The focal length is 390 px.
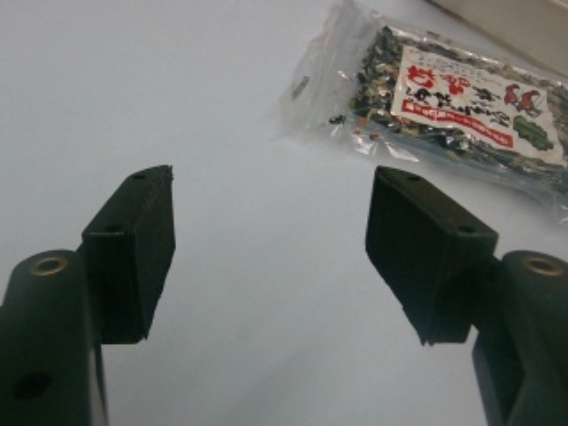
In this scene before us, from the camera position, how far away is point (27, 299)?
6.2 centimetres

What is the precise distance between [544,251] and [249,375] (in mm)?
195

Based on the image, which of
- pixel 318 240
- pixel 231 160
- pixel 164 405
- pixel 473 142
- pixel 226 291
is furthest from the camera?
pixel 473 142

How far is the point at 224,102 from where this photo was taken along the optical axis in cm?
26.7

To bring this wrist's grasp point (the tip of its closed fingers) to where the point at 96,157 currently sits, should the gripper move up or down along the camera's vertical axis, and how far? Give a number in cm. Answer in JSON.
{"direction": "up", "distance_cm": 2.8}

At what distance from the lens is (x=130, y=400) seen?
0.481ft

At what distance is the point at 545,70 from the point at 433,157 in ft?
0.70

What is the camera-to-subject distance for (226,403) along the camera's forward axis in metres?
0.15

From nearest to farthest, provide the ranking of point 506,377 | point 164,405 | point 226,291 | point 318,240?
point 506,377 < point 164,405 < point 226,291 < point 318,240

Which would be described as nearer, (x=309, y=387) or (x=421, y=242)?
(x=421, y=242)

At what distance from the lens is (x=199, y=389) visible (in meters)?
0.15

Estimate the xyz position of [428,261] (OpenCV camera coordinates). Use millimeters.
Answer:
(31, 11, 86)

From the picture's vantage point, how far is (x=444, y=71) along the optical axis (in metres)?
0.32

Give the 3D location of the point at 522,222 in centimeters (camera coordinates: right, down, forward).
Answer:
(14.9, 0.6, 25.6)

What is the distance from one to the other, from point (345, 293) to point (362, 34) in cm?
23.8

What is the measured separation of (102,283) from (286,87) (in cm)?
24.5

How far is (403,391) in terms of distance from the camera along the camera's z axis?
0.577ft

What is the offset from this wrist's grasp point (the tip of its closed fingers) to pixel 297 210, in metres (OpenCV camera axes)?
(0.012, 0.003, 0.116)

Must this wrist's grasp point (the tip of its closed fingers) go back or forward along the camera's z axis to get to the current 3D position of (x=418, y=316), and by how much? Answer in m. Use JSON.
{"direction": "back", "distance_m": 0.018}

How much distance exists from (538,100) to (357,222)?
0.21 m

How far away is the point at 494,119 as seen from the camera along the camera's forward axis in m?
0.29

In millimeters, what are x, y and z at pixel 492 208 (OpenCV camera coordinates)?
(132, -3, 258)

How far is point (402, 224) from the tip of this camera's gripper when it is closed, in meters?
0.04

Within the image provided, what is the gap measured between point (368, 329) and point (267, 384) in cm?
5.7

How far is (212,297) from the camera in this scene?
18.1cm

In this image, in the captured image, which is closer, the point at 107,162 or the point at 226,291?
the point at 226,291

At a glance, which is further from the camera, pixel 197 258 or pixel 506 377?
pixel 197 258
